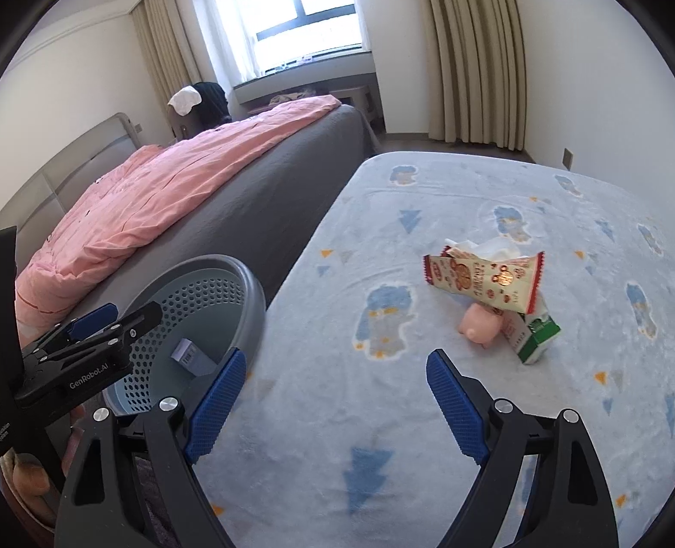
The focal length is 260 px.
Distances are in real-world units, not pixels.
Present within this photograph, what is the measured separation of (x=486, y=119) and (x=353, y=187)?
1.61 meters

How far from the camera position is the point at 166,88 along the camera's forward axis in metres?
1.71

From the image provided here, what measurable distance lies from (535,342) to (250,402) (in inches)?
9.49

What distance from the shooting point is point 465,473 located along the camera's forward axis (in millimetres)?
129

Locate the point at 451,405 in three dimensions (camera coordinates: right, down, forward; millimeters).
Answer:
(42, 49, 83)

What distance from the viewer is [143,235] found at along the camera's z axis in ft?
1.26

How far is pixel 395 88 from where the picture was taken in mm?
1531

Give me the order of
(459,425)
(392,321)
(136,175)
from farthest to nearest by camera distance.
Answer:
(136,175), (392,321), (459,425)

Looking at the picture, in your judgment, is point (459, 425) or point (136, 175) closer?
point (459, 425)

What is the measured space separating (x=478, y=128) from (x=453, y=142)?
8.57 inches

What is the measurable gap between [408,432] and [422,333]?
89mm

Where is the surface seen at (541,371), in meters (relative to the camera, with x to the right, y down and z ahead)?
(0.175, 0.082, 0.163)

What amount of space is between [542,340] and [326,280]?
223 mm

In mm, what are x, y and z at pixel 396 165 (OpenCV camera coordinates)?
(115, -212, 473)

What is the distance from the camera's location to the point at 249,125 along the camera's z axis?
735 millimetres

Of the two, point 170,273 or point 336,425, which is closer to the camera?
point 336,425

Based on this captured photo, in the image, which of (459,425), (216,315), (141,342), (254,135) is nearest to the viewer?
(459,425)

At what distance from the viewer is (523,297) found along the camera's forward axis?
14.6 cm

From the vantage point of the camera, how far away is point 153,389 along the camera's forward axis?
0.31 meters

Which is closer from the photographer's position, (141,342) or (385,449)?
(385,449)

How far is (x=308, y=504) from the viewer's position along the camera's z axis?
5.27 inches

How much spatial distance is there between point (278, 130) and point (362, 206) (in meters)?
0.49

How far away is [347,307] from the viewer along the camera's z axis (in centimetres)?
25.9
